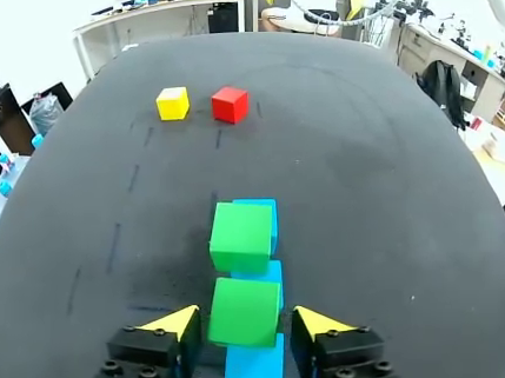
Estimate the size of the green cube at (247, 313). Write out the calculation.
Physical size ≈ 2.9 cm
Opposite edges: (211, 310), (277, 316)
Apparent size = √((277 - 211)² + (316 - 310)²) = 66 px
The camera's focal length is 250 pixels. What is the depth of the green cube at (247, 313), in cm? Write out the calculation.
Depth = focal length · physical size / apparent size = 250 · 2.9 / 66 = 11.0 cm
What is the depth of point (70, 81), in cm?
182.3
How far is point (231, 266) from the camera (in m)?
0.132
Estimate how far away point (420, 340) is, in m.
0.136
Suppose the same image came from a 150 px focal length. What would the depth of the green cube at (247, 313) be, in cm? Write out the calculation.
Depth = focal length · physical size / apparent size = 150 · 2.9 / 66 = 6.6 cm
